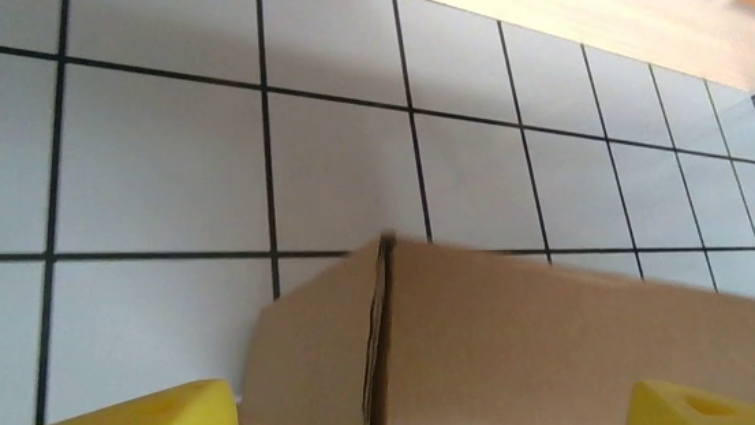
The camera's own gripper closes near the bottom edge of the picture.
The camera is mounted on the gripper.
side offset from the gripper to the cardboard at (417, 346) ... 3 millimetres left.
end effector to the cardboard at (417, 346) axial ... 31 millimetres.
